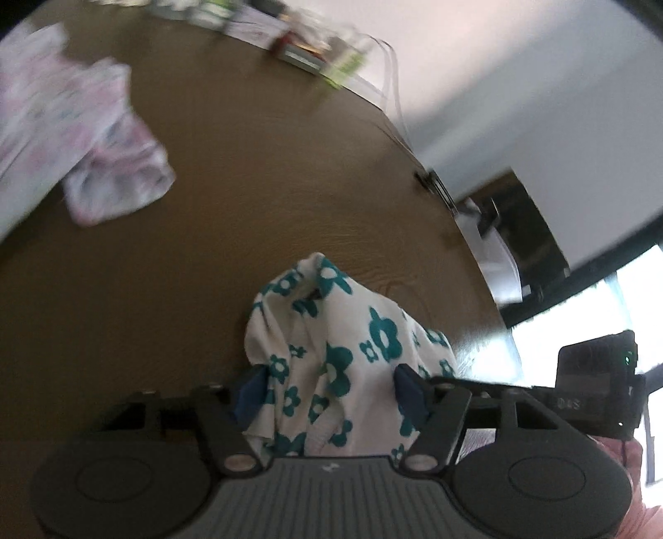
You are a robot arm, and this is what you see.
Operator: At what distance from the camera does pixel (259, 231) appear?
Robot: 210 mm
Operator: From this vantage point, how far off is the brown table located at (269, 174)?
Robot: 246 mm
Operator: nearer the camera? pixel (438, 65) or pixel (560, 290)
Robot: pixel (438, 65)
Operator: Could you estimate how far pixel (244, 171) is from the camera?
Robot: 227 mm
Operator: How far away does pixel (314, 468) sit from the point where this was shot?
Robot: 58 mm
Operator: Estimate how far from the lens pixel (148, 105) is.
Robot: 185 mm
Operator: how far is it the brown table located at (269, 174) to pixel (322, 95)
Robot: 303 mm
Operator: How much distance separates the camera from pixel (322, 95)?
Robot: 435 mm
